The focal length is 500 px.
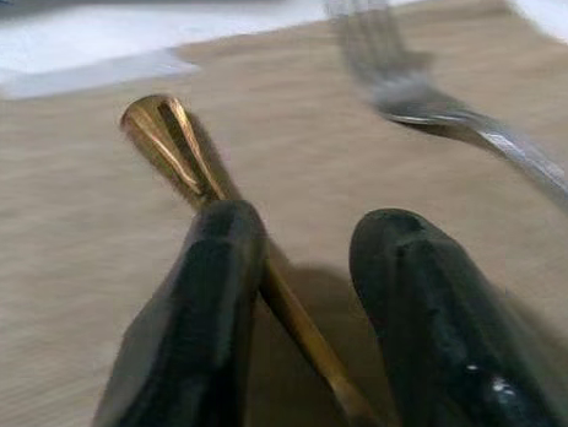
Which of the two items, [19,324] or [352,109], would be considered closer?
[19,324]

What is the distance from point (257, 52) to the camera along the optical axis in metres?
0.184

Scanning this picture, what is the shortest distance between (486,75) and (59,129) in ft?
0.475

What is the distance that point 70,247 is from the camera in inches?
4.51

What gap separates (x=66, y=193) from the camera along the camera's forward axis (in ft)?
0.419

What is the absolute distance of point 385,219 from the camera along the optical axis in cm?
10.6

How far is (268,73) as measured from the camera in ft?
0.568

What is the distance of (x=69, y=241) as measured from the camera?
0.116 m

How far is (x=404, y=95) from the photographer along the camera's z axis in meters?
0.162

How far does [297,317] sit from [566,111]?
4.54 inches

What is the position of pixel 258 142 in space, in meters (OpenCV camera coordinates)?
(-0.008, -0.021, 0.144)

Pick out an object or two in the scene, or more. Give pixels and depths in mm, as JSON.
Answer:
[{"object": "silver fork", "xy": [393, 77], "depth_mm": 170}, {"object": "thin gold utensil handle", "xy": [166, 140], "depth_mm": 147}]

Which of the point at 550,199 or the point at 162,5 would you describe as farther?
the point at 162,5

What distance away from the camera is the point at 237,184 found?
0.131 meters

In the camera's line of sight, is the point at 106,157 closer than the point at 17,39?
Yes

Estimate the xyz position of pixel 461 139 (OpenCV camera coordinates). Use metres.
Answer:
(0.053, -0.022, 0.147)

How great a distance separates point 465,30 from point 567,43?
0.039m

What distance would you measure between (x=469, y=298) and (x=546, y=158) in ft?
0.304
